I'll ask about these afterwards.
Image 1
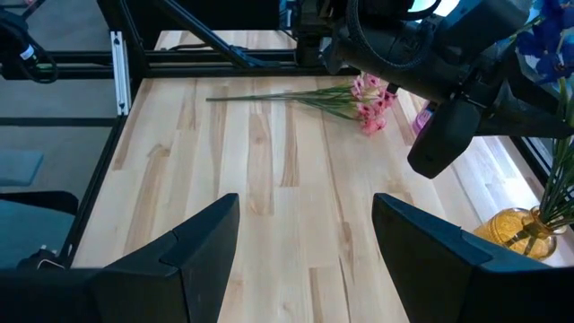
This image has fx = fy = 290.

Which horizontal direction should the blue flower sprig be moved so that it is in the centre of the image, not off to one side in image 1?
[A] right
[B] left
[B] left

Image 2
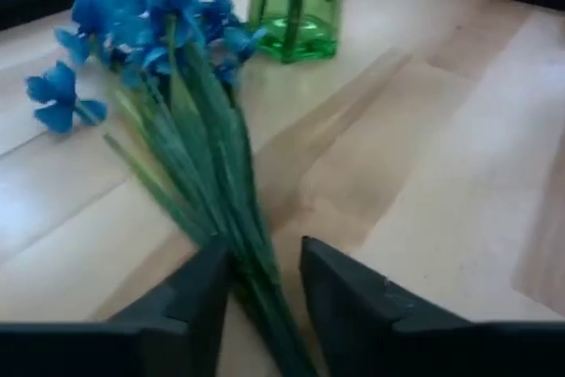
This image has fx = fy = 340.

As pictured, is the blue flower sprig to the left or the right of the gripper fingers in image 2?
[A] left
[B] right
[A] left

